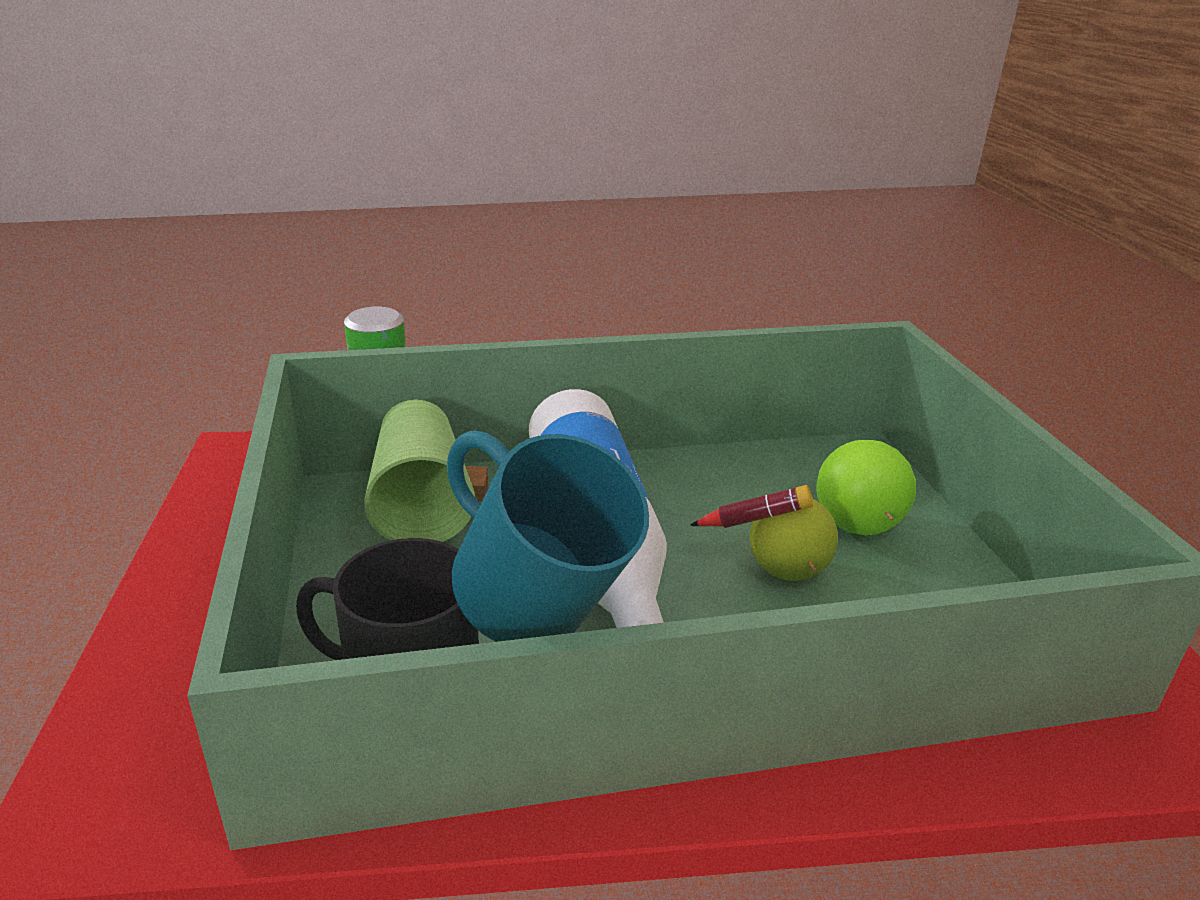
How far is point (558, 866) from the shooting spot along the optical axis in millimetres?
513

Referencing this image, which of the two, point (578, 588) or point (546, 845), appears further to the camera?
point (546, 845)

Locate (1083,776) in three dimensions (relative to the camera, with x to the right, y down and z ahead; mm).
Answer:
(304, 206, 570)

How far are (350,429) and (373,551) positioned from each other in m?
0.262

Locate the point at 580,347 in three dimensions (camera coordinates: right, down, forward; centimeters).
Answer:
(-1.8, -9.3, 82.2)

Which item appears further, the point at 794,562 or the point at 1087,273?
the point at 1087,273

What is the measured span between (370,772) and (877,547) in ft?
1.507

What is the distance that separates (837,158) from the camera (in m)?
4.390

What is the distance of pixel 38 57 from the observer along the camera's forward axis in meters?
3.360

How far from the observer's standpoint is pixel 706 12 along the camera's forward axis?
3.891 m

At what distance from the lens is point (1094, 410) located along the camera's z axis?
2518 millimetres

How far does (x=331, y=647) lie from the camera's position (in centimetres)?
60.0

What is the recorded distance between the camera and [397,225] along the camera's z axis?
12.294 feet

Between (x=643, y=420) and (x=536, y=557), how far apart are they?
427mm

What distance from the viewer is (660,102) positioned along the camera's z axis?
4.034m

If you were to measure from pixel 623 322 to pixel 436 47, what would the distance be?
1614mm

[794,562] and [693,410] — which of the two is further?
[693,410]
